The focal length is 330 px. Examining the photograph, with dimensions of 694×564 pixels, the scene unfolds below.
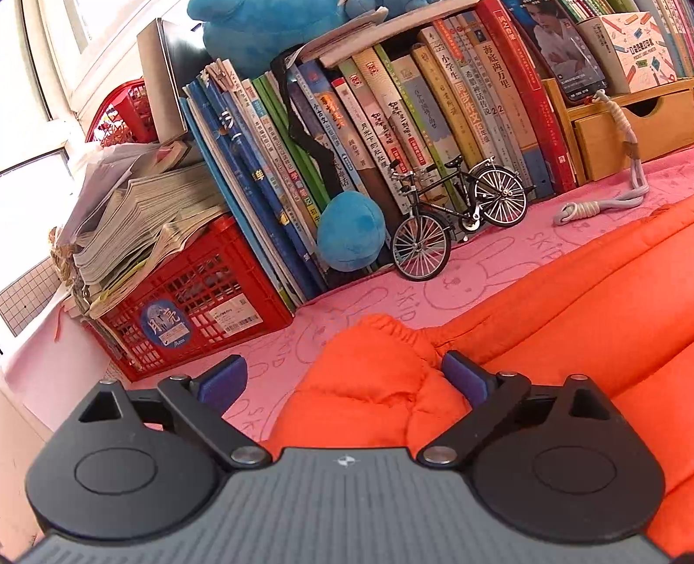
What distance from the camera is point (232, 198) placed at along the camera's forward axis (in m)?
0.32

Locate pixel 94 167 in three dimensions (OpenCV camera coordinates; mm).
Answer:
(-260, -118, 245)

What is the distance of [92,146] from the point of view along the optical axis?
11.58 inches

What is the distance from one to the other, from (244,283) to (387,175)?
0.625 feet

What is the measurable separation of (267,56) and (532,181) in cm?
31.8

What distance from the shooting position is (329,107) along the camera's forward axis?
29.8 cm

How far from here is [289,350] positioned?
308mm

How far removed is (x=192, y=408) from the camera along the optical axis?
0.239 feet

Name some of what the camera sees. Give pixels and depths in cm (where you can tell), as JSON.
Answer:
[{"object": "model bicycle", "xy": [458, 212], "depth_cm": 32.5}, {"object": "orange padded jacket", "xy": [586, 312]}, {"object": "pink rabbit-print cloth", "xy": [456, 277], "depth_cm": 27.5}, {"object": "red crate", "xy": [194, 295], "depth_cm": 36.5}]

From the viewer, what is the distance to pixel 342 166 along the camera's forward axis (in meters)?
0.33

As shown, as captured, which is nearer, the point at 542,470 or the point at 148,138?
the point at 542,470

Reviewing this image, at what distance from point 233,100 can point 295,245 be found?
16.5cm

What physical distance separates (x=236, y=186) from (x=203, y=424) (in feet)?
0.96

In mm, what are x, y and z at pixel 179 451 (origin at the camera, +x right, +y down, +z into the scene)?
(-35, 36, 56)

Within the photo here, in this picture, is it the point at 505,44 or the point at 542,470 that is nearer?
the point at 542,470

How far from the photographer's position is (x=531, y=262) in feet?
0.77

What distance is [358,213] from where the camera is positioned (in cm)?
29.0

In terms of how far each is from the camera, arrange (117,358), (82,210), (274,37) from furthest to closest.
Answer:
(117,358), (82,210), (274,37)
